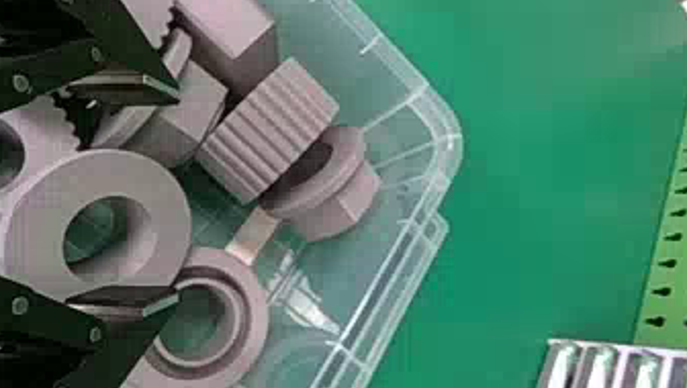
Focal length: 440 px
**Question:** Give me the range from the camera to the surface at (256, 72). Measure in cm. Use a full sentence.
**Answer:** The distance from the camera to the surface at (256, 72) is 33.4 centimetres.

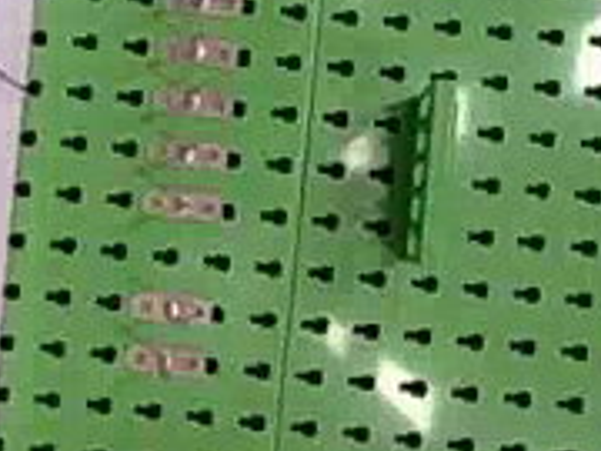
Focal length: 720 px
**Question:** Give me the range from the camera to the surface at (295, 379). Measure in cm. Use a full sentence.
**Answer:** The distance from the camera to the surface at (295, 379) is 70.4 centimetres.

